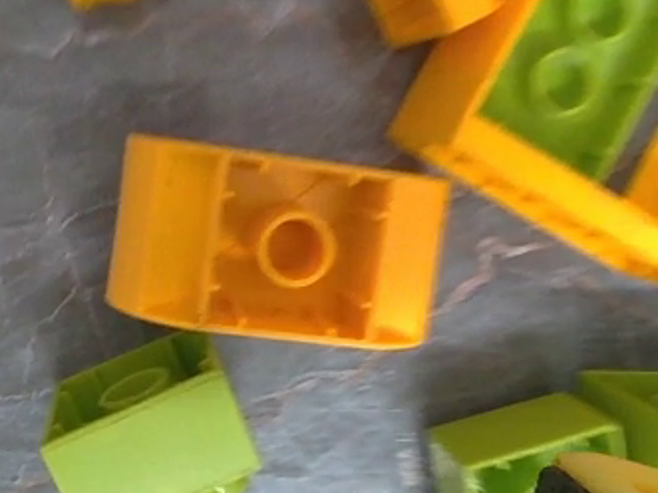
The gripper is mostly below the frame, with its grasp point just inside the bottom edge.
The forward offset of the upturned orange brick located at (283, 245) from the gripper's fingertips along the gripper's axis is 5.5 centimeters.
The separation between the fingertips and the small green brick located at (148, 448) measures 3.8 centimeters.
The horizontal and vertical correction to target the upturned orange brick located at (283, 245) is 0.4 centimeters to the right and 0.3 centimeters up.
